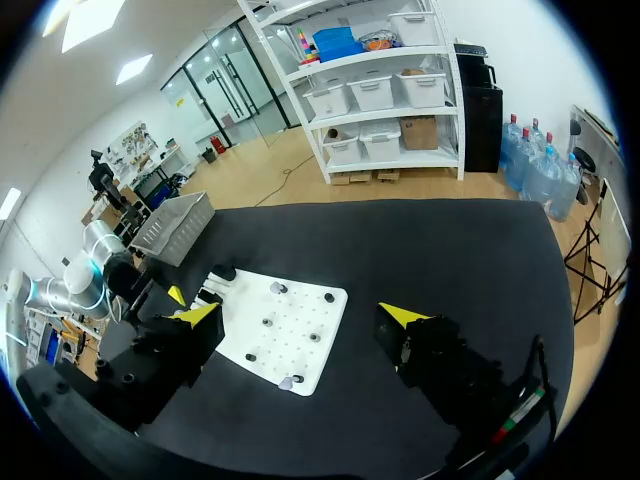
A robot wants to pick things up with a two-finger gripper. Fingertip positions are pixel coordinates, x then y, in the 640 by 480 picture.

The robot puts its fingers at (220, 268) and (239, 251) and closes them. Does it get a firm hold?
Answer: No

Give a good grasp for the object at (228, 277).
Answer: [[217, 286], [236, 263]]

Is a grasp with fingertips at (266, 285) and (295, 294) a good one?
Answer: Yes

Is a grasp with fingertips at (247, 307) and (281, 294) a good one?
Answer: No

